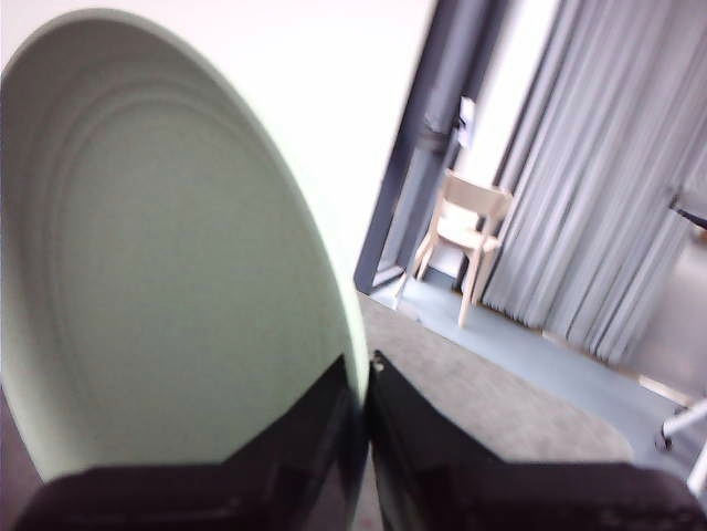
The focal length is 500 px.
the surface at (149, 458) ↔ the surface at (581, 205) distance: 3.04 meters.
depth at the surface at (122, 364): 0.19 meters.
the surface at (661, 186) z distance from camera: 2.70 meters.
the surface at (48, 287) depth (from camera): 0.20 meters.
distance camera to the surface at (581, 205): 2.89 meters.
the surface at (519, 154) depth estimate: 2.98 meters.
farther from lens, the surface at (381, 169) or the surface at (149, 458): The surface at (381, 169).
true distance the surface at (661, 186) to the surface at (381, 169): 1.93 meters.
